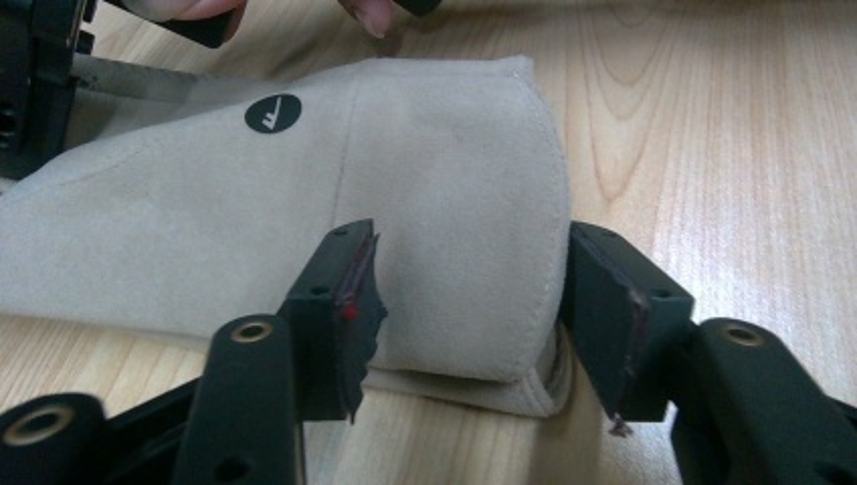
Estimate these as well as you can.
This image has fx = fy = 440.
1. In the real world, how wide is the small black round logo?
1.3 cm
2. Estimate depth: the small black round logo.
10.4 cm
